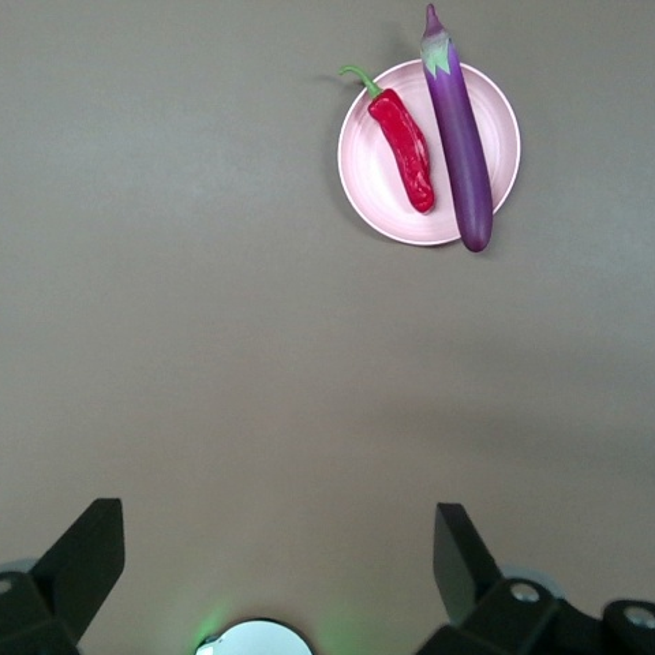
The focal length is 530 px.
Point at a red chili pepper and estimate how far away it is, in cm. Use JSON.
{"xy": [404, 135], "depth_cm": 56.7}
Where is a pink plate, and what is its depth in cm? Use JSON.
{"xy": [367, 164], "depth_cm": 60.3}
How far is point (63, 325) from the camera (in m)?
0.67
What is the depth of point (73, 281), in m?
0.66
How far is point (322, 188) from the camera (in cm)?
61.9
